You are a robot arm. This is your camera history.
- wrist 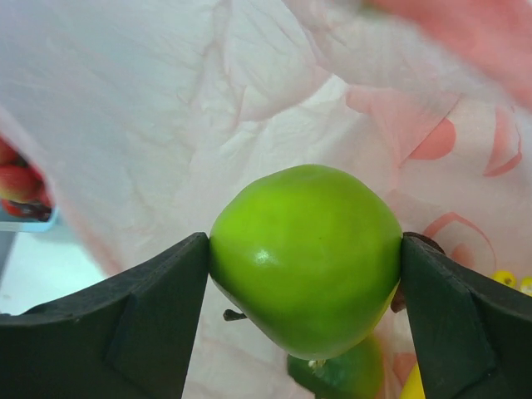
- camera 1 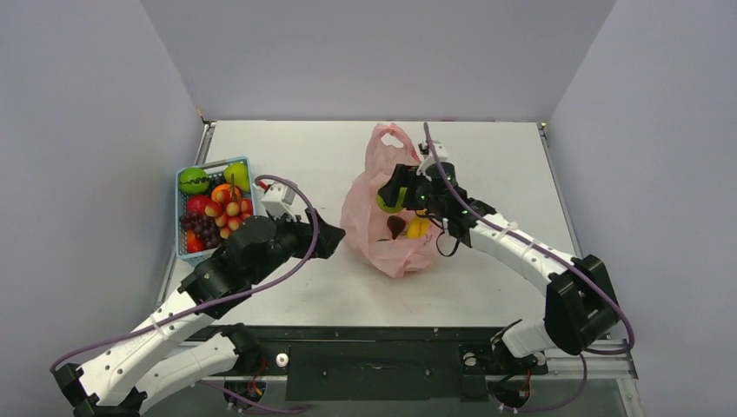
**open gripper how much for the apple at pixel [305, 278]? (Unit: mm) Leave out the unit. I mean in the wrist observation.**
70

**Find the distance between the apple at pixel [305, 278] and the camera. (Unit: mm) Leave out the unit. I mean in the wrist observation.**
117

